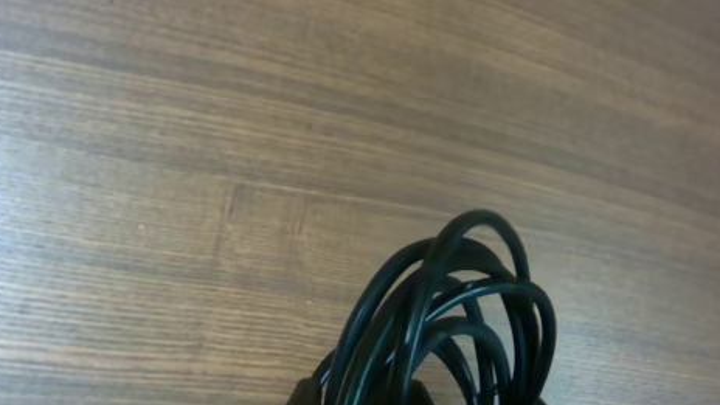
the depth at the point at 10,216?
22.1 centimeters

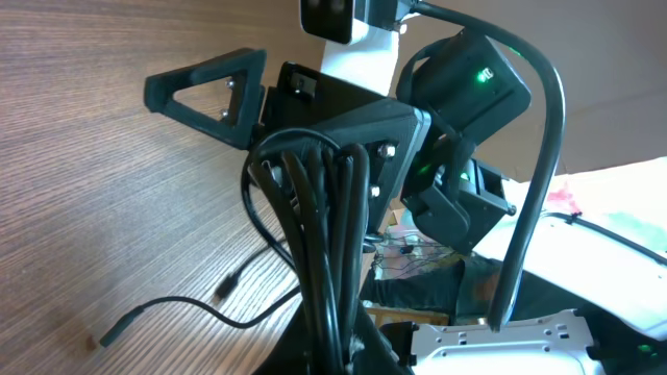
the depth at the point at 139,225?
32.0 centimeters

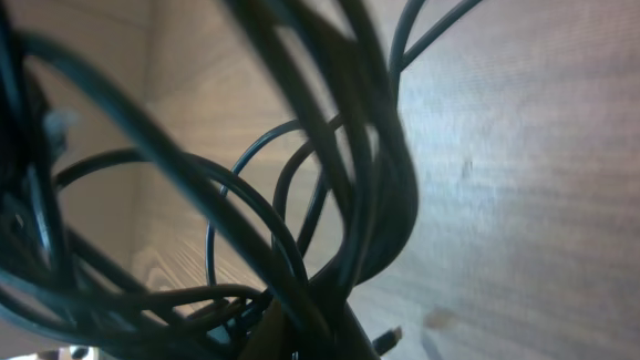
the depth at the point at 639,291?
14.7 centimeters

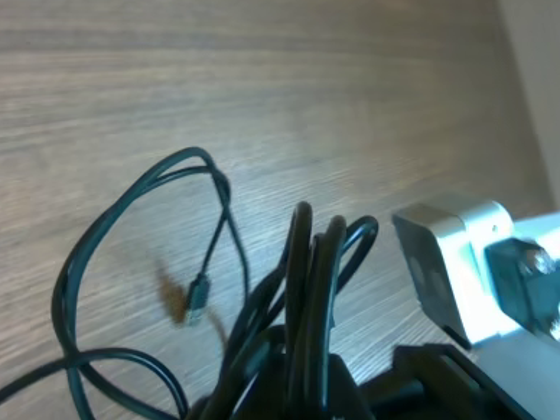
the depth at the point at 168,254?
30.0 centimeters

